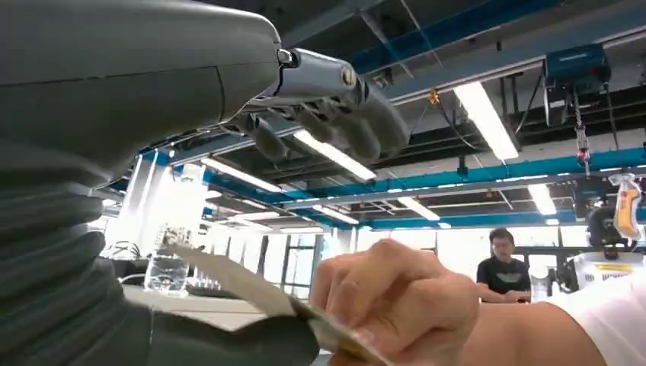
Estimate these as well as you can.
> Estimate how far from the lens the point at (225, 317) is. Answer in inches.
17.4 in
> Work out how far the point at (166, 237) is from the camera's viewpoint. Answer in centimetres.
53.4 cm
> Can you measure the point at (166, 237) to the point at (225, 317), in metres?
0.182 m
